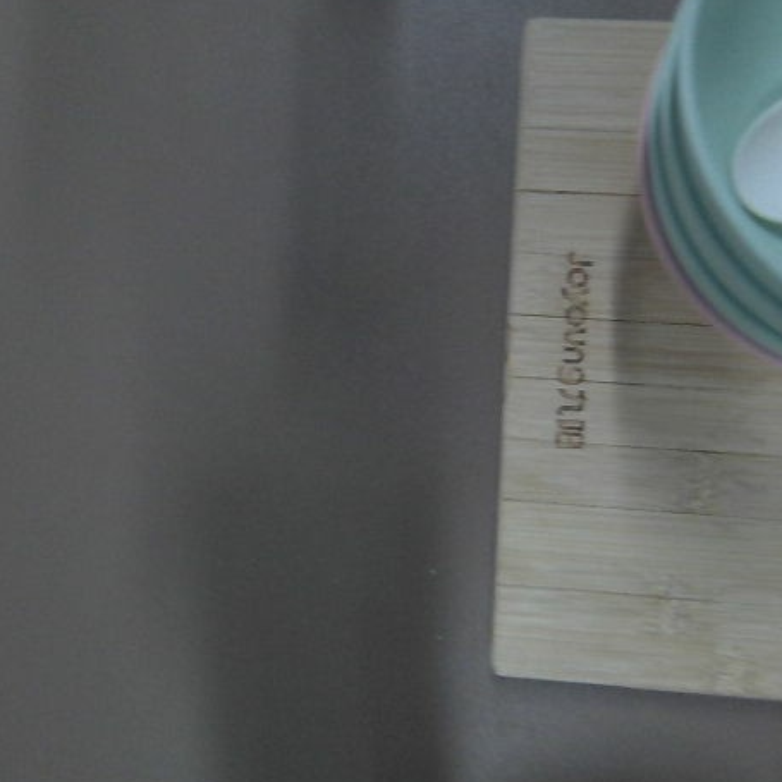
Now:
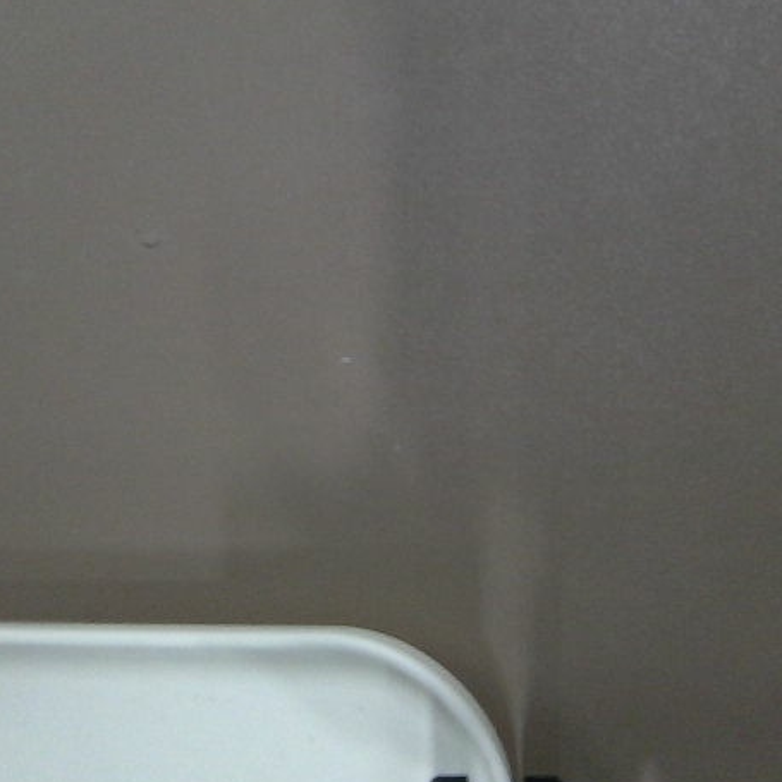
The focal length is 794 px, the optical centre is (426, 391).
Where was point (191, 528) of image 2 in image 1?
out of view
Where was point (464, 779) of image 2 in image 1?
out of view
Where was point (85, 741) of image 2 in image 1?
out of view
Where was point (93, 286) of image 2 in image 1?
out of view
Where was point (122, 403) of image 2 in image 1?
out of view
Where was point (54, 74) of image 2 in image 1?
out of view
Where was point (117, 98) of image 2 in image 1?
out of view
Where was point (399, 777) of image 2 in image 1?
out of view
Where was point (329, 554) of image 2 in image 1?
out of view
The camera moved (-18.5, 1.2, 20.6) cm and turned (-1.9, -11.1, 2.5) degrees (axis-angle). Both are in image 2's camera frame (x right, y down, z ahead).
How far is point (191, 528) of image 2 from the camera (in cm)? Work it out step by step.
In image 1: out of view, so can't triangulate
Depth ≈ 18.1 cm
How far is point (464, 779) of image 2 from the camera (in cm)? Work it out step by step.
In image 1: out of view, so can't triangulate
Depth ≈ 16.0 cm
